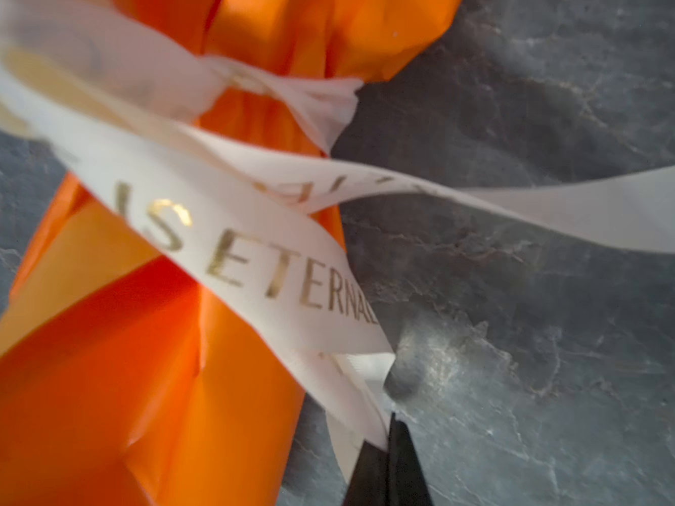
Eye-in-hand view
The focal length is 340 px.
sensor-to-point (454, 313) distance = 12.5 cm
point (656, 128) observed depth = 9.0 cm
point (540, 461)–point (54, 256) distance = 16.4 cm
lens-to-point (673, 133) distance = 8.9 cm
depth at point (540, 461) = 12.5 cm
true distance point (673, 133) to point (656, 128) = 0.5 cm
